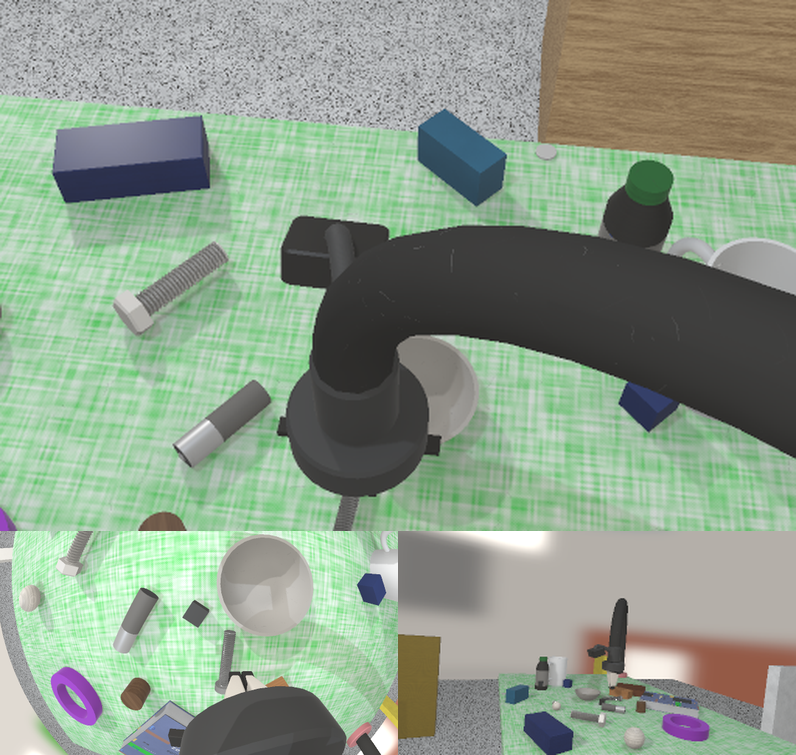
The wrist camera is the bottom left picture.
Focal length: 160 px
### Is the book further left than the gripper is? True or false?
True.

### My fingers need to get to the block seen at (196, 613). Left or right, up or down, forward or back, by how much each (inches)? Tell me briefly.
1.5 inches to the left, 2.0 inches up and 0.9 inches forward in the gripper frame.

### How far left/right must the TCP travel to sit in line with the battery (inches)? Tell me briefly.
Should be 3.8 inches to the left.

